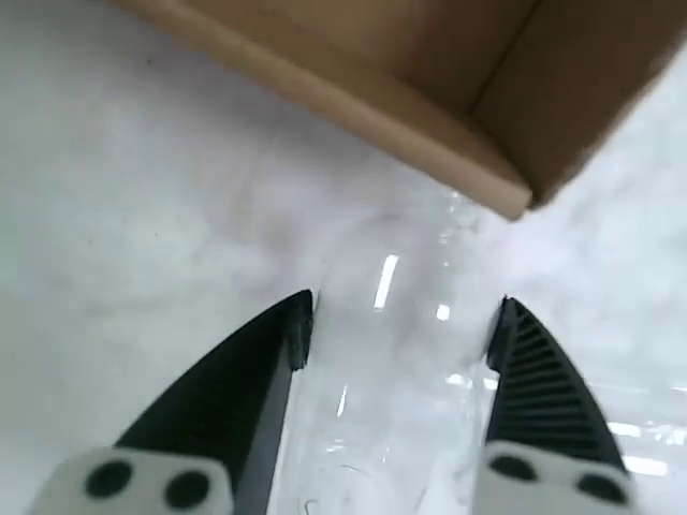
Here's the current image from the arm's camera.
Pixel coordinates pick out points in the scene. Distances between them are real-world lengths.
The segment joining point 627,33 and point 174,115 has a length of 10.1 cm.
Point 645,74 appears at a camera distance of 6.9 cm.
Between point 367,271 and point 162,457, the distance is 7.8 cm.
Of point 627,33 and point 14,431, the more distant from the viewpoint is point 14,431.
